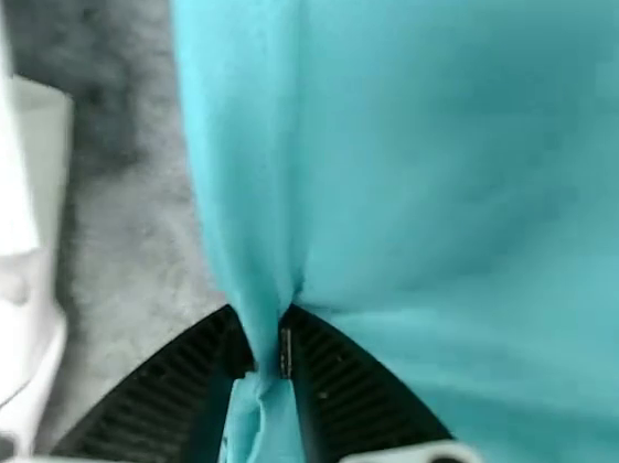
[request] Give me the range from the camera to the teal shirt at column 439, row 173.
[reply] 4.1 inches
[request] What is the distance between the camera and pixel column 84, row 381?
[reply] 5.7 inches
[request] Measure how far pixel column 84, row 381 and the teal shirt at column 439, row 173 are from each other.
[reply] 4.5 inches
[request] Pick the nearer of pixel column 316, row 312 and pixel column 32, row 67.
[reply] Pixel column 32, row 67
[request] Is the separation between pixel column 567, row 28 and the camera under 2 inches?
[reply] No
[request] Estimate how far from the lens pixel column 295, row 185 is.
[reply] 4.1 inches
[request] Which object, pixel column 450, row 222 or pixel column 615, row 23, has more distance to the camera?
[reply] Pixel column 450, row 222
[request] distance pixel column 615, row 23 and pixel column 32, row 67
[reply] 4.1 inches
